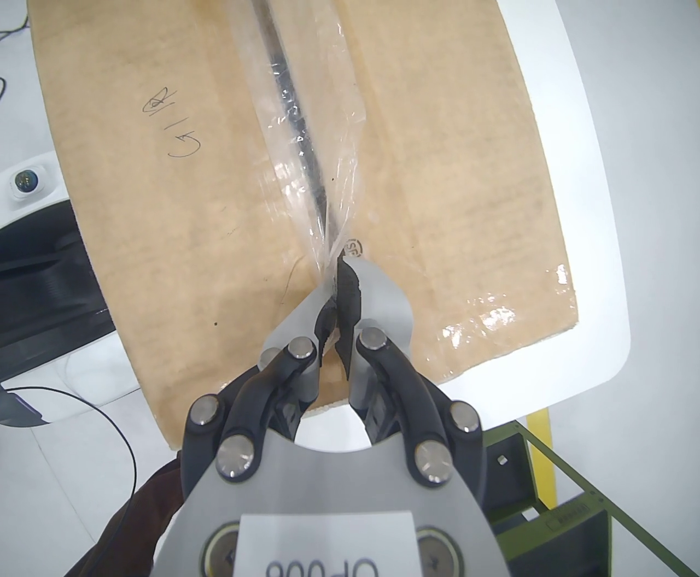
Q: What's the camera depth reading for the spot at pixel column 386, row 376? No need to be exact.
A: I'd say 8 centimeters.
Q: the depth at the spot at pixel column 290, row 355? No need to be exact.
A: It's 8 centimeters away.
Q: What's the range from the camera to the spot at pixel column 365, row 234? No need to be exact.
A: Looks like 14 centimeters.
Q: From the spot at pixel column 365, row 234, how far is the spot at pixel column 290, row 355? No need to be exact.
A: Roughly 8 centimeters in a straight line.
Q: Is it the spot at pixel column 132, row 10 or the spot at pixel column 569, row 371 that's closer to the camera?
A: The closer one is the spot at pixel column 132, row 10.
